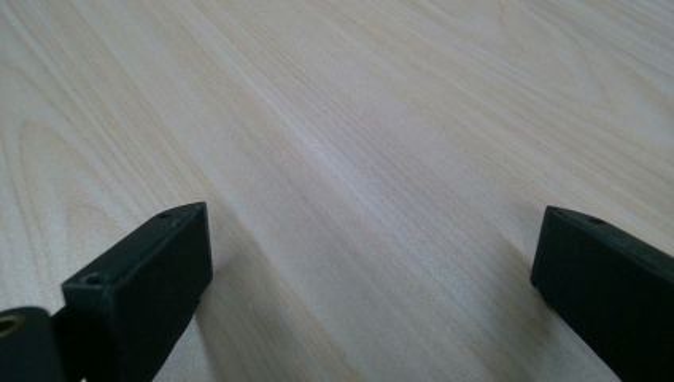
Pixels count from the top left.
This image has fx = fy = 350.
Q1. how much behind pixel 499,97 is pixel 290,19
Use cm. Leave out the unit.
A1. 2.0

